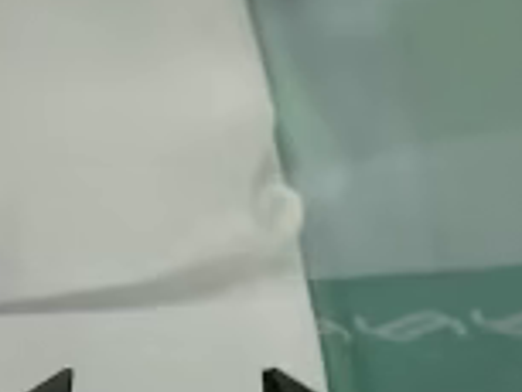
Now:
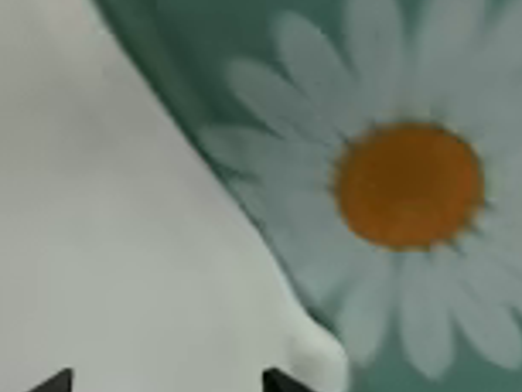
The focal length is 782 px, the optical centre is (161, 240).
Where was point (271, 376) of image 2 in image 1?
on the gripper
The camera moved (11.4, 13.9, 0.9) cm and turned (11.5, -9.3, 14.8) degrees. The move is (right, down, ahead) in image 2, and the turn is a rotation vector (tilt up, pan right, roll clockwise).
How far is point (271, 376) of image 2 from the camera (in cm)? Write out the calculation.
In image 1: it moves with the camera, so can't triangulate
Depth ≈ 19.1 cm
